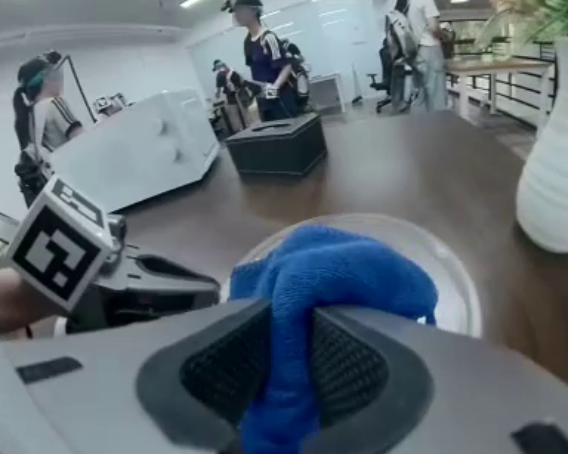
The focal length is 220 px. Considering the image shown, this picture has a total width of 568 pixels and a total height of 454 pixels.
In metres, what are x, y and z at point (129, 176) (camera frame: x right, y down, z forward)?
(-0.424, -0.124, 0.530)

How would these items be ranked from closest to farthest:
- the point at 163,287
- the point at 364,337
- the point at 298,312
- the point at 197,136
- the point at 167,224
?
1. the point at 364,337
2. the point at 298,312
3. the point at 163,287
4. the point at 167,224
5. the point at 197,136

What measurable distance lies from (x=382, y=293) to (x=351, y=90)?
15.729 feet

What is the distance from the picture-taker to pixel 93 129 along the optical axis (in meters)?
0.448

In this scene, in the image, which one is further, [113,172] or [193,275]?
[113,172]

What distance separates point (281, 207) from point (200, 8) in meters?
5.707

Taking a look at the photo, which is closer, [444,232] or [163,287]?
[163,287]

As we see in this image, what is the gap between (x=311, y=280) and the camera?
0.098 meters

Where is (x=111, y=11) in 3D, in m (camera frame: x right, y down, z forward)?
(-3.114, -3.584, 2.188)

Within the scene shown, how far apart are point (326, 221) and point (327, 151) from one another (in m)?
0.270

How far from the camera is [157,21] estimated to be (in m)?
2.992

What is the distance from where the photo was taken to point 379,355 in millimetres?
63

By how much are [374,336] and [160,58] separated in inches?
220.25

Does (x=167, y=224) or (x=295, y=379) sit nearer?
(x=295, y=379)

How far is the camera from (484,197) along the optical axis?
0.239m

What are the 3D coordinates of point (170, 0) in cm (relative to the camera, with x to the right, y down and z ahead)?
(-246.4, -458.1, 290.8)

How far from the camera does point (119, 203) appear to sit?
574mm

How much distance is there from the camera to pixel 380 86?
285.9 centimetres

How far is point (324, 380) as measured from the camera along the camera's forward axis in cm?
9.4

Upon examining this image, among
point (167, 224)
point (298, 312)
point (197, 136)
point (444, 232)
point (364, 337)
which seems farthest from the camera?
point (197, 136)

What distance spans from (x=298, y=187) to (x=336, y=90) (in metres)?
4.184

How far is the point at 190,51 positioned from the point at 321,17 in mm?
3034

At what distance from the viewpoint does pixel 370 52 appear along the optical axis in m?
3.340
